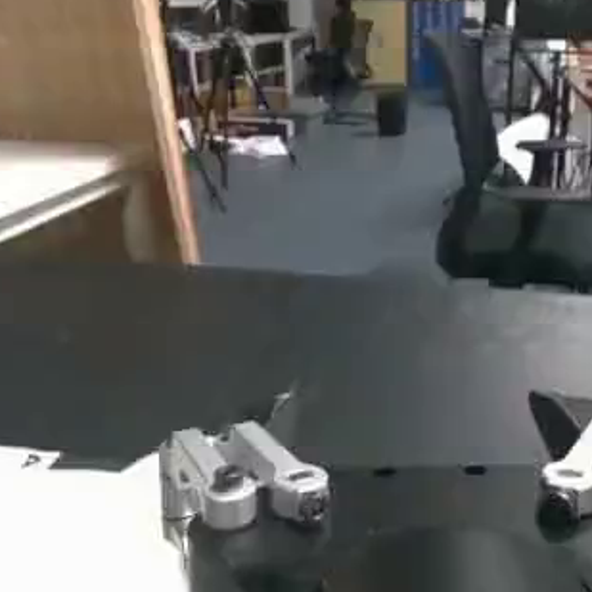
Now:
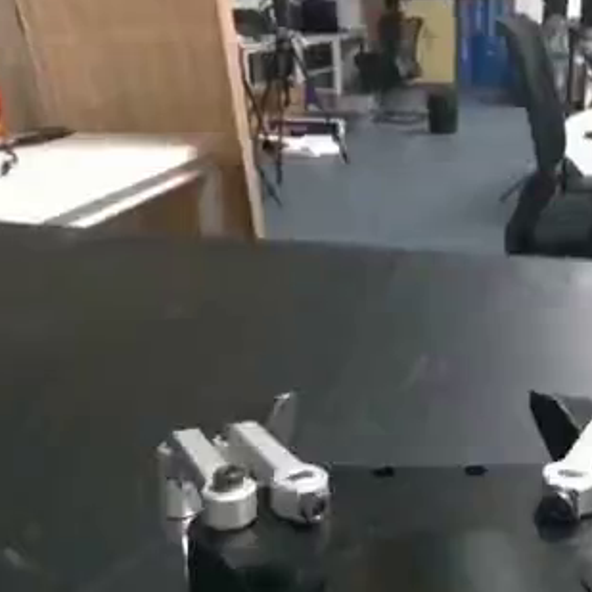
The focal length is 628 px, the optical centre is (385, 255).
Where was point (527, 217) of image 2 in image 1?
[457, 228]
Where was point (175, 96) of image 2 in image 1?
[102, 104]
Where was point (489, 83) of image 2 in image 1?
[438, 86]
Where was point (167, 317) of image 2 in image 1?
[49, 347]
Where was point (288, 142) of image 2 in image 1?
[235, 143]
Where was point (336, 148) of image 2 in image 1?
[283, 149]
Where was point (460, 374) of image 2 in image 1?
[320, 407]
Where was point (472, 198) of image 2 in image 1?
[416, 202]
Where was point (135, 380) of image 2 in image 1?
[2, 416]
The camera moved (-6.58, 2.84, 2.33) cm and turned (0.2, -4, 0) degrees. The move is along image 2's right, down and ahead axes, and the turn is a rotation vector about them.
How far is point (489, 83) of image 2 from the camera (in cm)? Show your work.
Match in image 1: (438, 86)
Lens distortion: small
Without the rotation = (438, 86) rotated by (-0.2, 4, 0) degrees = (482, 87)
Shift in x = 482 − 489 = -7 px, too small to triangulate
Estimated depth ≈ 687.2 cm
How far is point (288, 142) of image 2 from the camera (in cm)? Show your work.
Match in image 1: (235, 143)
Lens distortion: small
Without the rotation = (235, 143) rotated by (-0.2, 4, 0) degrees = (281, 147)
Shift in x = 281 − 288 = -7 px, too small to triangulate
Estimated depth ≈ 481.6 cm
